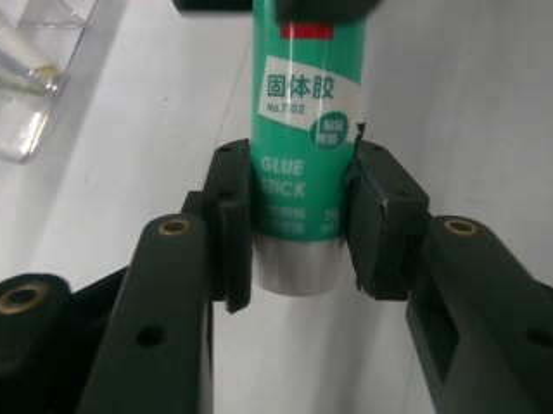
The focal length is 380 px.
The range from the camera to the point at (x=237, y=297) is 6.9 cm.
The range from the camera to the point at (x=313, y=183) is 7.5 cm.
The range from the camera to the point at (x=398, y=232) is 6.4 cm.
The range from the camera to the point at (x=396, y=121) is 14.0 cm.
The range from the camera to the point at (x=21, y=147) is 19.1 cm.
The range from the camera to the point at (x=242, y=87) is 16.4 cm.
